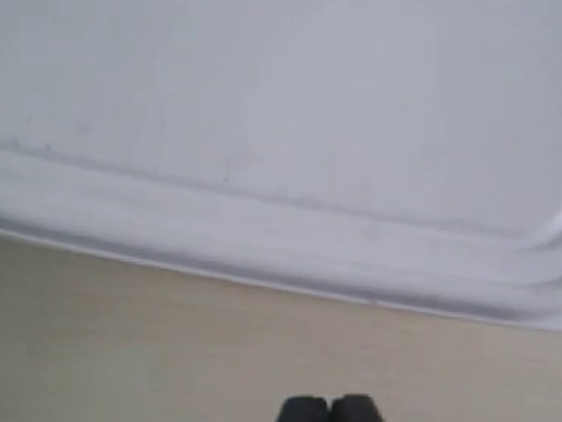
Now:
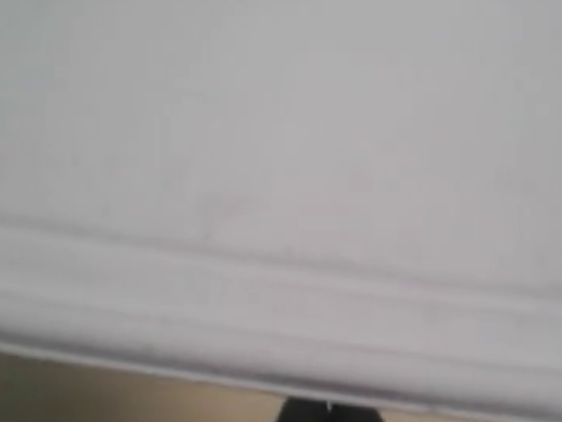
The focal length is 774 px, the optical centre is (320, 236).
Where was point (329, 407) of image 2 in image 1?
on the gripper
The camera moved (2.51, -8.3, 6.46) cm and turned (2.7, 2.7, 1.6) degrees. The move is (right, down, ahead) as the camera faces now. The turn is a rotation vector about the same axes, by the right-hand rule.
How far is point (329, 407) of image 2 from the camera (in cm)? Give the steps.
Match in image 1: it moves with the camera, so can't triangulate
Estimated depth ≈ 11.1 cm
